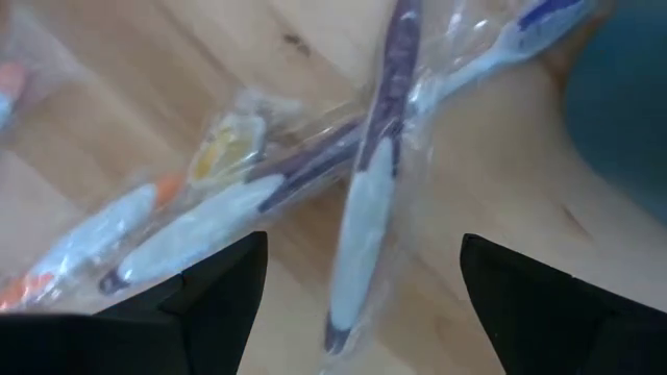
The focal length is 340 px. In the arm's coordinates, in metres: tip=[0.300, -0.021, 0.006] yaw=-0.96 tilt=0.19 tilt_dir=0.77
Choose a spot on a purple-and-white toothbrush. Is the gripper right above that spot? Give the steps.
Purple-and-white toothbrush: pixel (359, 225)
Going straight down, the gripper lands at: (366, 244)
Gap right in the picture ≈ -0.003 m
Gap up in the picture ≈ 0.007 m
Picture right, in the arm's axes = (cos(yaw), sin(yaw)) = (cos(-0.96), sin(-0.96)) = (0.574, -0.819)
Picture up, in the arm's axes = (-sin(yaw), cos(yaw)) = (0.819, 0.574)
Move = gap right × picture right + gap up × picture up = -0.003 × (0.574, -0.819) + 0.007 × (0.819, 0.574) = (0.004, 0.006) m
Goal = tip + move = (0.300, -0.021) + (0.004, 0.006) = (0.304, -0.015) m
Length of the move = √(0.004² + 0.006²) = 0.007 m
Lined up (within 0.02 m)? 0.007 < 0.02, so yes
